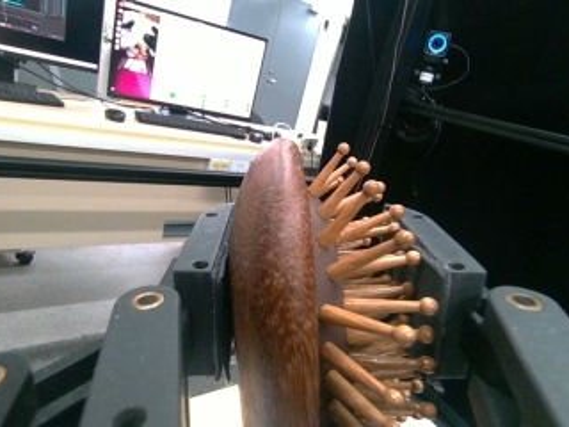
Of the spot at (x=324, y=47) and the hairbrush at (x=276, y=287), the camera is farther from the spot at (x=324, y=47).
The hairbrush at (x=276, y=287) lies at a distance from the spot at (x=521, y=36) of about 53.2 inches.
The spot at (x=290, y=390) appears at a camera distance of 2.7 inches.
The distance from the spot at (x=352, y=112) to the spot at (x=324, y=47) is 153.1 inches.
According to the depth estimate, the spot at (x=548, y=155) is 41.4 inches from the camera.
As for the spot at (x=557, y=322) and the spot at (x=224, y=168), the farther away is the spot at (x=224, y=168).
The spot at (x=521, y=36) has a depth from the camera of 44.1 inches.
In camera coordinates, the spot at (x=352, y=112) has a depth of 51.6 inches.
